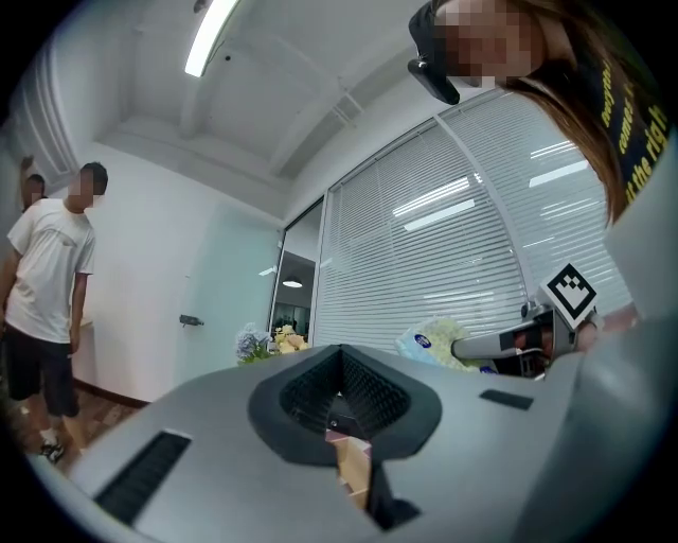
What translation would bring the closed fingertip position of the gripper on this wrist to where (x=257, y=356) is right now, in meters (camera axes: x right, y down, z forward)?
(-0.246, 0.206, 0.297)

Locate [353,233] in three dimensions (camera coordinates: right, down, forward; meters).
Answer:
(0.097, -0.238, 1.063)

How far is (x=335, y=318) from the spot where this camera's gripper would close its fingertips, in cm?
86.4

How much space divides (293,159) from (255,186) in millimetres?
810

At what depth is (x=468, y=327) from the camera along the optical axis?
44.7 centimetres

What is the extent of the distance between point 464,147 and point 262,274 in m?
2.092

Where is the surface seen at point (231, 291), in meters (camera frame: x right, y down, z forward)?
(-1.142, 0.236, 1.507)

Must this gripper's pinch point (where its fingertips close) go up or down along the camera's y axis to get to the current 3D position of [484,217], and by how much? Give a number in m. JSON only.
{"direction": "up", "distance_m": 0.257}

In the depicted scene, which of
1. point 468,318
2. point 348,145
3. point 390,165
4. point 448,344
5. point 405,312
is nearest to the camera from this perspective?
point 448,344

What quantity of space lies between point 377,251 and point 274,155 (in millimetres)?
2485

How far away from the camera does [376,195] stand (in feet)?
3.308

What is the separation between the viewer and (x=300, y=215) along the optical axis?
1890 millimetres

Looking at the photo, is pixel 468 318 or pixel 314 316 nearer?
pixel 468 318

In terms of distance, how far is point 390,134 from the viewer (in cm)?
104.5

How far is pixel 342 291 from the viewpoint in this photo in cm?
96.8

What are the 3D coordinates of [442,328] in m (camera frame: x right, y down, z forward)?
(0.144, 0.083, 0.193)

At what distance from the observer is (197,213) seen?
54.64 inches

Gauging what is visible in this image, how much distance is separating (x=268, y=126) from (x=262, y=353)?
8.989 feet

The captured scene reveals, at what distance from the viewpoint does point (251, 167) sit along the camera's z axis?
2086 mm

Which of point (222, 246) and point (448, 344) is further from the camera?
point (222, 246)

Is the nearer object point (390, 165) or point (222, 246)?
point (390, 165)

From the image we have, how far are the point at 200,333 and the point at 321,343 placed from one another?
1255mm

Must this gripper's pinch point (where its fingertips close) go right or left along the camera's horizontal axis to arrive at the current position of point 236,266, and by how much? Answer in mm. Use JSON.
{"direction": "left", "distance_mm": 1145}

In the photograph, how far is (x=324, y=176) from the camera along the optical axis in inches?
65.36

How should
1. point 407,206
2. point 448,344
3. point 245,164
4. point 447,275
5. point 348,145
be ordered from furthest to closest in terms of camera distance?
point 245,164 → point 348,145 → point 407,206 → point 447,275 → point 448,344

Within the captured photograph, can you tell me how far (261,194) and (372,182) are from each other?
1811mm

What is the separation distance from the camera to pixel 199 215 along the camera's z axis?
140.3 centimetres
